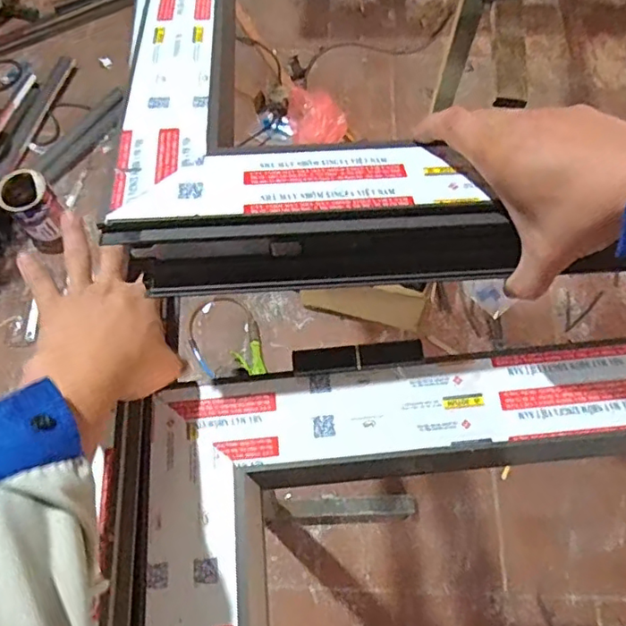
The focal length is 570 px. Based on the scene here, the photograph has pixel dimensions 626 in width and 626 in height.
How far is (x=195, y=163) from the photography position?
0.43 metres

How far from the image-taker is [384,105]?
5.939ft

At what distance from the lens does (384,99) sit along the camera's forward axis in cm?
182.1

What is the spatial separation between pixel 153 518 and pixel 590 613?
1.16 metres

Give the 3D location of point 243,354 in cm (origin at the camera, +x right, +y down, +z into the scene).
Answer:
(-17.6, 10.5, 145.6)

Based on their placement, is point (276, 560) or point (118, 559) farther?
point (276, 560)

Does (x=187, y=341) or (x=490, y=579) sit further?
(x=187, y=341)

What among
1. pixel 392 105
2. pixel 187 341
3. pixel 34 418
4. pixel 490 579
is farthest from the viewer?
pixel 392 105

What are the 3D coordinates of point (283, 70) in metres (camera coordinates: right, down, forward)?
(-0.094, -0.766, 1.812)

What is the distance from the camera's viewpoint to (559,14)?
6.551ft

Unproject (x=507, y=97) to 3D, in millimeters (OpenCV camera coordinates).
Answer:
(237, -263, 700)

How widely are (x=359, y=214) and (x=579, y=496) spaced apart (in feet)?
3.96

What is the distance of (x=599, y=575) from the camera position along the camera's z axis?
4.156ft

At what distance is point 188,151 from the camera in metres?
0.44

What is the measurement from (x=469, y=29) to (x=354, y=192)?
82.4cm

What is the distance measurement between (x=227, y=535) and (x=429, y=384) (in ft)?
0.65

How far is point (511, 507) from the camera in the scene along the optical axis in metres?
1.30

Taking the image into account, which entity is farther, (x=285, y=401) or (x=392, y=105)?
(x=392, y=105)

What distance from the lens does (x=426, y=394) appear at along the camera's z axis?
472 millimetres

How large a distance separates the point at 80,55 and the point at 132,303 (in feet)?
5.54

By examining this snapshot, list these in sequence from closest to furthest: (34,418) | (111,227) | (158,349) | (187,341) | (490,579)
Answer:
(34,418) → (111,227) → (158,349) → (490,579) → (187,341)

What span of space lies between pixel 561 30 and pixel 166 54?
76.12 inches

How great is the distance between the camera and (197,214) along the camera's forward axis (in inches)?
15.47
